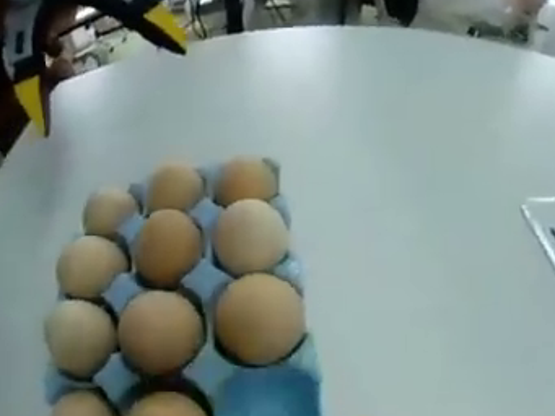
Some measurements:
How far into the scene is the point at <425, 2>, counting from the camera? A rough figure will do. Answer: About 184 centimeters.
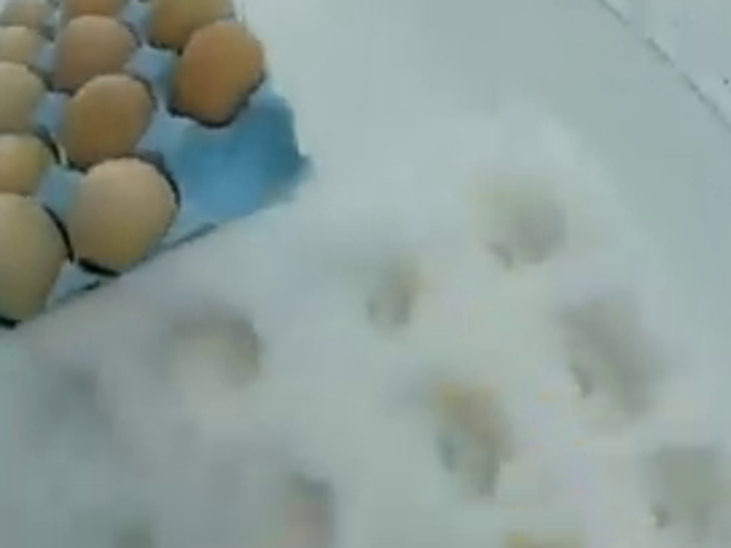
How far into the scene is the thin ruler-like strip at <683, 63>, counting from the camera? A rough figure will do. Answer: About 25 centimeters.
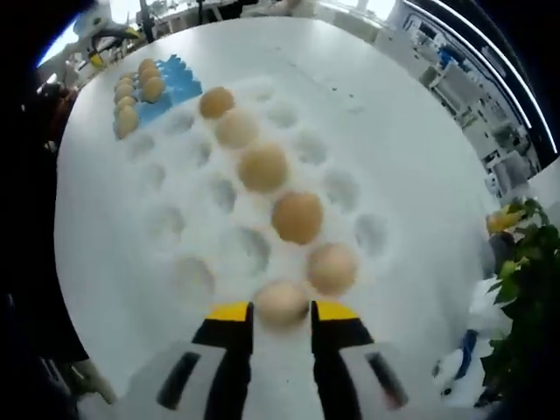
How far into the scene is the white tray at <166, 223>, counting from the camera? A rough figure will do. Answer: About 13 centimeters.
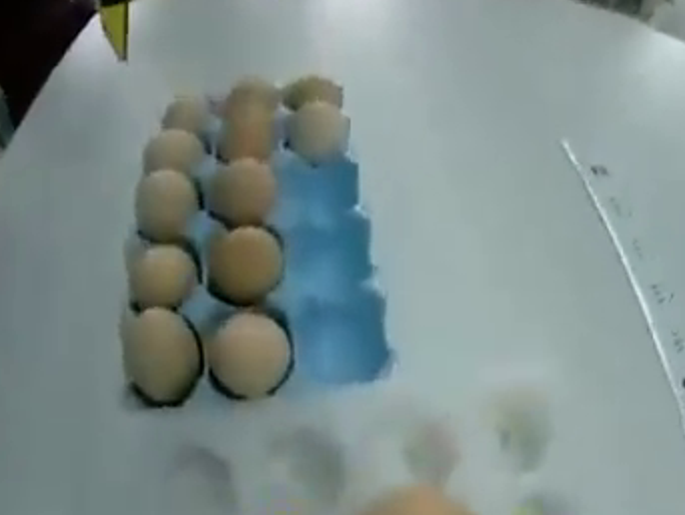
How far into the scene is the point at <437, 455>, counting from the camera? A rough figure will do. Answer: About 17 centimeters.
